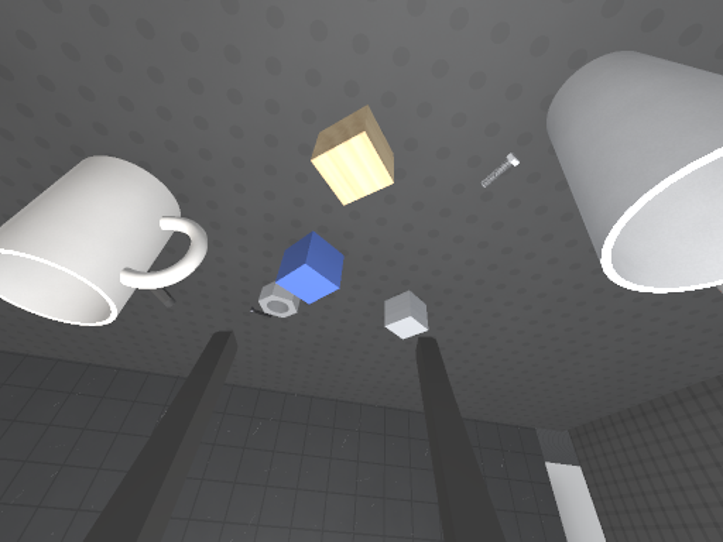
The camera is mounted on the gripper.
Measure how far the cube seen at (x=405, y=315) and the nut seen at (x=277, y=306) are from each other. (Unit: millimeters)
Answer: 124
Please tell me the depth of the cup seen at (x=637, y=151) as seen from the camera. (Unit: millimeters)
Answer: 104
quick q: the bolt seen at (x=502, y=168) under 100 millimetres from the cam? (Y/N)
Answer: N
